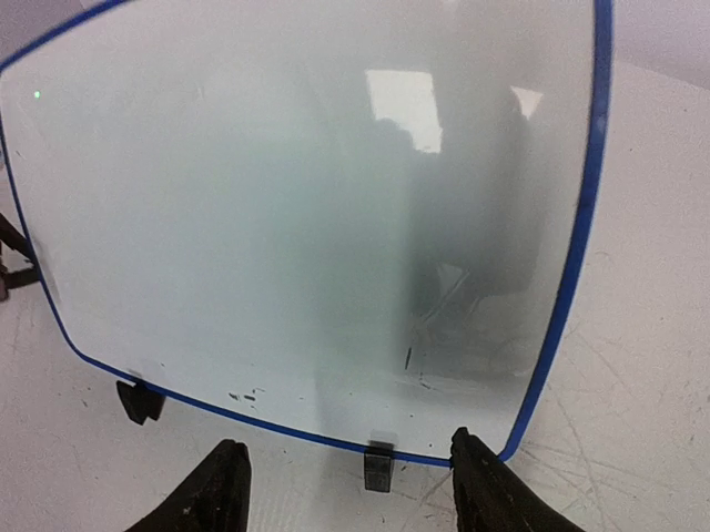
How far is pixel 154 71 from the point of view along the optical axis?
116 millimetres

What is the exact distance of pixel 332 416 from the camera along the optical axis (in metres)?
0.18

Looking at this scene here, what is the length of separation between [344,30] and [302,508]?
0.742ft

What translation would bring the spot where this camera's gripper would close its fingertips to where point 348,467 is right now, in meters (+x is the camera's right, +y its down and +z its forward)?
(-0.001, 0.061, 0.101)

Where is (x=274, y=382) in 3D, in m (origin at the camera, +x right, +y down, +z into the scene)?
(-0.034, 0.055, 0.175)

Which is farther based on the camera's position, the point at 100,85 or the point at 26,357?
the point at 26,357

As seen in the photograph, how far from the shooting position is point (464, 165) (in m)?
0.11

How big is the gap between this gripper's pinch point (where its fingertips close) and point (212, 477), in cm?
4.0

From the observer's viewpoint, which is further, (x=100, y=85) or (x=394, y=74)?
(x=100, y=85)

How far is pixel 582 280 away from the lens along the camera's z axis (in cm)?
22.7

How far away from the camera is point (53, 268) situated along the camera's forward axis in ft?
0.60

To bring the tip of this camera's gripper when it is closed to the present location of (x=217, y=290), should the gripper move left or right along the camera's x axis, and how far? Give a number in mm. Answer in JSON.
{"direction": "left", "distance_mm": 57}

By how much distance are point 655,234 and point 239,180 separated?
0.982 ft

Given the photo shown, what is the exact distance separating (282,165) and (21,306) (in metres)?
0.37

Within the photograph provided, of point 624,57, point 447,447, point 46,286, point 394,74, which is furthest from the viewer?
point 624,57

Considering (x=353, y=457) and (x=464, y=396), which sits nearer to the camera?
(x=464, y=396)

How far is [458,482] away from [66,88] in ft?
0.68

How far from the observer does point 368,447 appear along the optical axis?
0.18m

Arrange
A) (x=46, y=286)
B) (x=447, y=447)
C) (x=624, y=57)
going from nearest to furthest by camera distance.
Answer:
(x=447, y=447)
(x=46, y=286)
(x=624, y=57)

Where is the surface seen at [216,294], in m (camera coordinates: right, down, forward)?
(-0.056, 0.012, 0.158)

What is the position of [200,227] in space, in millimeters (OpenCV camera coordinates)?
(-58, -16, 144)

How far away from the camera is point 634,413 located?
0.18 m

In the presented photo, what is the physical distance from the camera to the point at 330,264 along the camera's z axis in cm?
13.7

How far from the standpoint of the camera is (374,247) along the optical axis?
130mm

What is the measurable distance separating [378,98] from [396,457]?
169 mm

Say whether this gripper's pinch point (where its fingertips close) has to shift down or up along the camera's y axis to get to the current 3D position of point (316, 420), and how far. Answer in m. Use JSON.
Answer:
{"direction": "down", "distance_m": 0.026}

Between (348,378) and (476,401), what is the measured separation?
0.184ft
